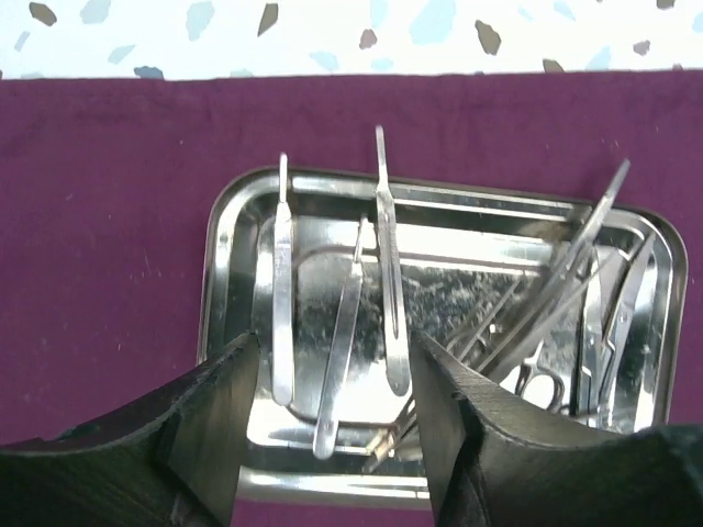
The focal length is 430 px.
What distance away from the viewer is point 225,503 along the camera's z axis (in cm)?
10.7

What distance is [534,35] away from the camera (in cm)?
22.5

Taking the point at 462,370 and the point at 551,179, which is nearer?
the point at 462,370

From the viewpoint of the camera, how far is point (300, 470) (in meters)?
0.222

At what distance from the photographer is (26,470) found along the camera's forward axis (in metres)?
0.042

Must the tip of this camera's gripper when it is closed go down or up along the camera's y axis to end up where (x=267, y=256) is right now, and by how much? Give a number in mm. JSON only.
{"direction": "up", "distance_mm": 30}

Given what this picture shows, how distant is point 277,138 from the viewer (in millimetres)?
214

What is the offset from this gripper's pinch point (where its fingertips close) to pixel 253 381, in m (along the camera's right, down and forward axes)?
(-0.026, 0.013, -0.010)

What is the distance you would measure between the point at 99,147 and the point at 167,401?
17.3 centimetres

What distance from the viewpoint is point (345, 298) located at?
0.219m

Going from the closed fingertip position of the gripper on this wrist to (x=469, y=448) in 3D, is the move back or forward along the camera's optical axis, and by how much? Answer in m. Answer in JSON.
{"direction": "back", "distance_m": 0.071}

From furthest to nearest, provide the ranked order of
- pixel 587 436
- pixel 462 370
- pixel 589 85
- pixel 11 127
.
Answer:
pixel 589 85
pixel 11 127
pixel 462 370
pixel 587 436

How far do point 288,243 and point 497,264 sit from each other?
10.8 cm

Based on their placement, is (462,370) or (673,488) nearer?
(673,488)

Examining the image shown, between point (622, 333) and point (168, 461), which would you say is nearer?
point (168, 461)

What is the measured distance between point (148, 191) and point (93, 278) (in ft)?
0.168

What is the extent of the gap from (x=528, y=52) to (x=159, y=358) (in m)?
0.250

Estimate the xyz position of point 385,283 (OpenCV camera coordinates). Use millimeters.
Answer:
(13, 9, 218)

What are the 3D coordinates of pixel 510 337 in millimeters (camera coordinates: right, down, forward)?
(80, 37, 226)

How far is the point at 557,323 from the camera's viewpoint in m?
0.227

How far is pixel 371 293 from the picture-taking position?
22.0 cm

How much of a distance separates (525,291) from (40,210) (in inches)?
9.78

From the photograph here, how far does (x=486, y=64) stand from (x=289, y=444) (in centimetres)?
22.4

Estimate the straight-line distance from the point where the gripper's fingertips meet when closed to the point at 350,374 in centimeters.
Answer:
8.0

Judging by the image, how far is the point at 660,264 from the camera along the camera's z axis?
0.229 m

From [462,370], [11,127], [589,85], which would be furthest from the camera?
[589,85]

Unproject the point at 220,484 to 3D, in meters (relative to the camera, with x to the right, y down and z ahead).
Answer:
(-0.033, 0.053, 0.102)
